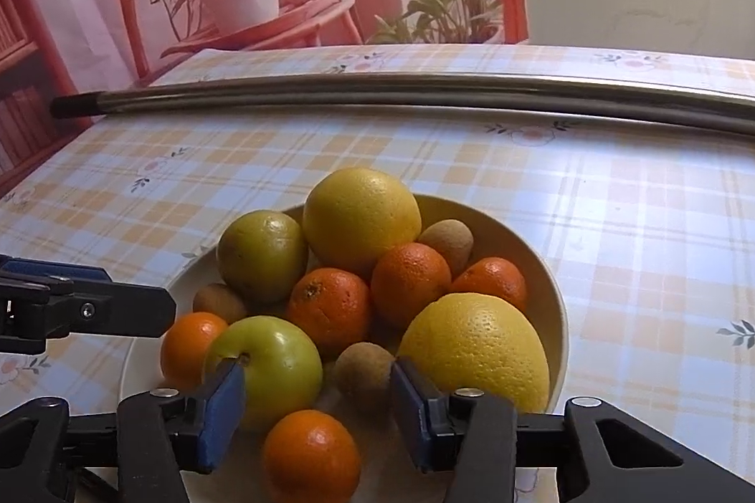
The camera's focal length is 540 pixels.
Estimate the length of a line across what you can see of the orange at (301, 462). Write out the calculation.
Real size ≈ 3.3 cm
Edge pixels: (262, 462), (361, 462)
Size in pixels = 361 - 262 = 99 px
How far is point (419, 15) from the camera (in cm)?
102.7
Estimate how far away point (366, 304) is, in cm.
23.1
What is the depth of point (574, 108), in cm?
34.2
